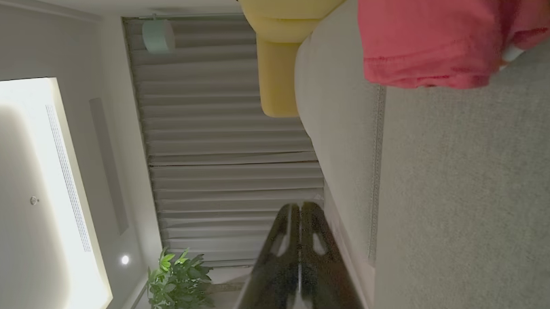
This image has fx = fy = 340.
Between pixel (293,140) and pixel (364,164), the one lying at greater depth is pixel (293,140).
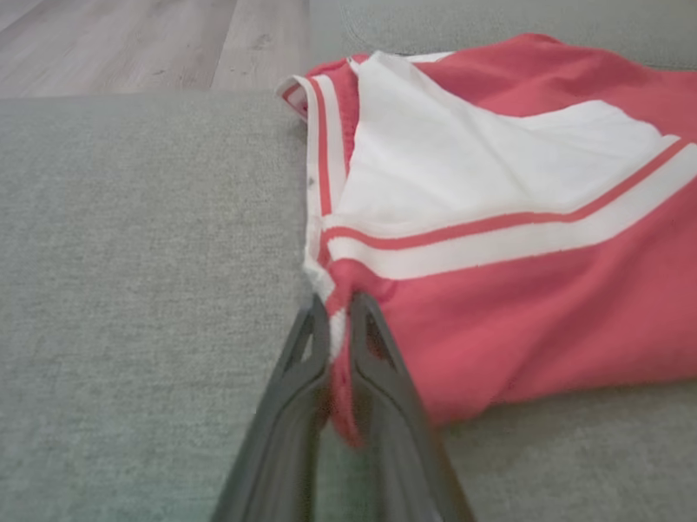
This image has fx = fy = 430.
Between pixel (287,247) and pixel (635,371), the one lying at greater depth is pixel (287,247).
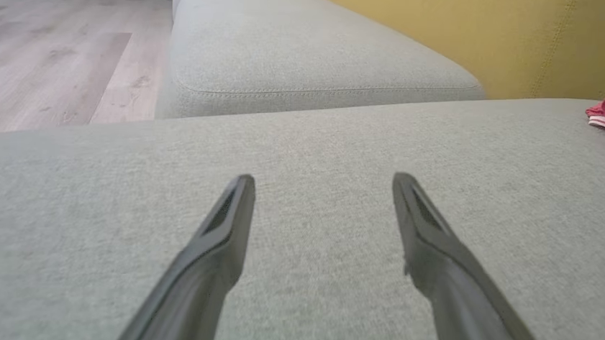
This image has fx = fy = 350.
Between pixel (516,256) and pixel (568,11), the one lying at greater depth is pixel (568,11).
